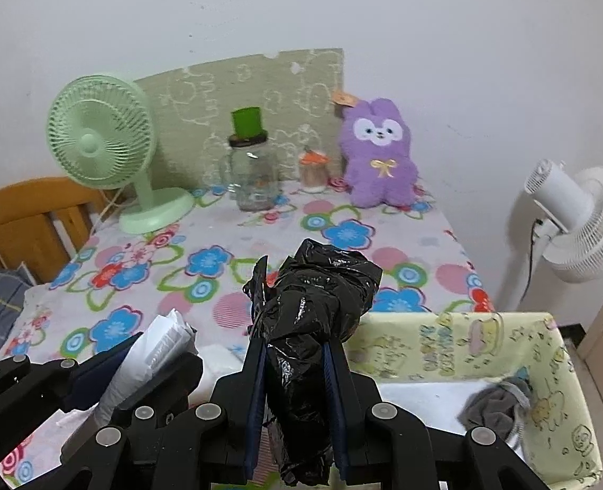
Prompt: Kindly provide the distance between the small orange-lidded jar near (314, 169) and pixel (78, 325).
Response: 49.2 centimetres.

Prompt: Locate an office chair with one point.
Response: No office chair in view.

Prompt: What is the direct line distance between pixel (225, 125) and the green desk fan near (107, 153)?
Response: 27.3 centimetres.

Prompt: What is the depth value of the grey cloth near (498, 405)?
Response: 19.8 centimetres.

